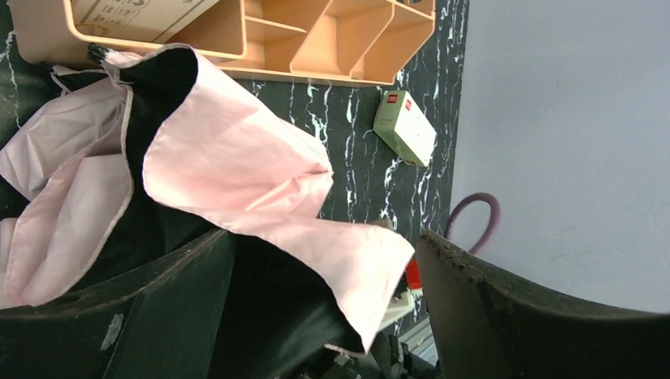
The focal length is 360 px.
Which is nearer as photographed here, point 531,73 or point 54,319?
point 54,319

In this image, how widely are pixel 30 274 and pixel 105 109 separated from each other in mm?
83

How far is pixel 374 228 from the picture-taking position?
0.191 meters

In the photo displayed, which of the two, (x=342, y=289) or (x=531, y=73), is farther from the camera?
(x=531, y=73)

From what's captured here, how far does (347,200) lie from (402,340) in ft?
1.046

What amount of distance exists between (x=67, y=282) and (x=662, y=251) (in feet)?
2.332

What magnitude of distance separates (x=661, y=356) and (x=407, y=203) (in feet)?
1.709

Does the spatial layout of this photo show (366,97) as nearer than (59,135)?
No

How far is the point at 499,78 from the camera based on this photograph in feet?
2.161

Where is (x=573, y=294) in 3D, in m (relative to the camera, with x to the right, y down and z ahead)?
(0.403, 0.177, 0.603)

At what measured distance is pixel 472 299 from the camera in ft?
0.299

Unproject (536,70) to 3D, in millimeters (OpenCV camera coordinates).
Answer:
(349, -206, 621)

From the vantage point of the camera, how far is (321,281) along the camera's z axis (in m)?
0.172

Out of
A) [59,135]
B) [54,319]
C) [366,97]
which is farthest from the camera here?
[366,97]

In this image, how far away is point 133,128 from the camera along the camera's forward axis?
14.3 cm

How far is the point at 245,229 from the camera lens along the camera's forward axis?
0.158 m

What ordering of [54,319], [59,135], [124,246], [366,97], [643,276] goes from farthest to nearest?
[643,276] > [366,97] > [59,135] > [124,246] > [54,319]

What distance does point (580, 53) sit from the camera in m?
0.581

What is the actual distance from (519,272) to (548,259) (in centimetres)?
5.5

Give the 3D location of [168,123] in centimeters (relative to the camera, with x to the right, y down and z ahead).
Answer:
(-6.4, -2.5, 13.5)

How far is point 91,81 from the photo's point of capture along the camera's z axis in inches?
7.73

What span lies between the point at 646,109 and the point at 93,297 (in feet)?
2.315

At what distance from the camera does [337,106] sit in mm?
401
